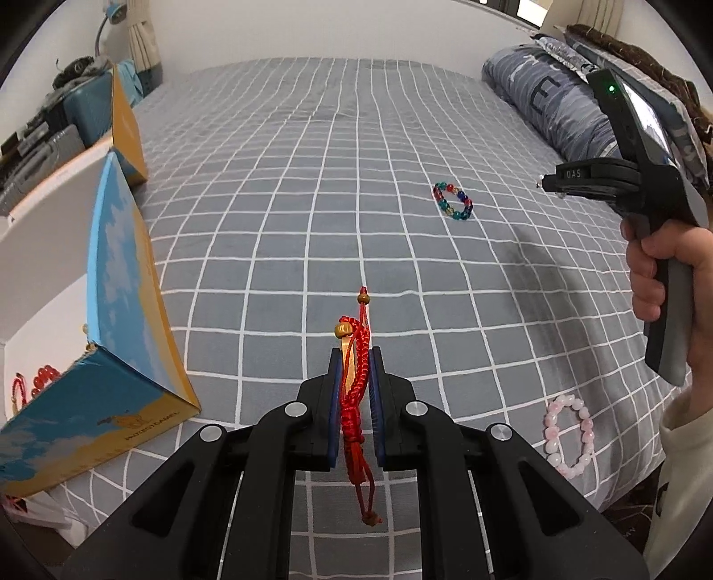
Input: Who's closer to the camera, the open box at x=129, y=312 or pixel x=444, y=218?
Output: open box at x=129, y=312
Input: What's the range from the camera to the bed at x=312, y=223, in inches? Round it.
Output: 11
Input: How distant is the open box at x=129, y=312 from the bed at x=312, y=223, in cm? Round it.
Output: 20
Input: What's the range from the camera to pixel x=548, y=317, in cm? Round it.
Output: 23
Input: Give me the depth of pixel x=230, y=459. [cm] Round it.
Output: 6
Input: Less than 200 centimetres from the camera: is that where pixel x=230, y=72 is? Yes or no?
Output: yes
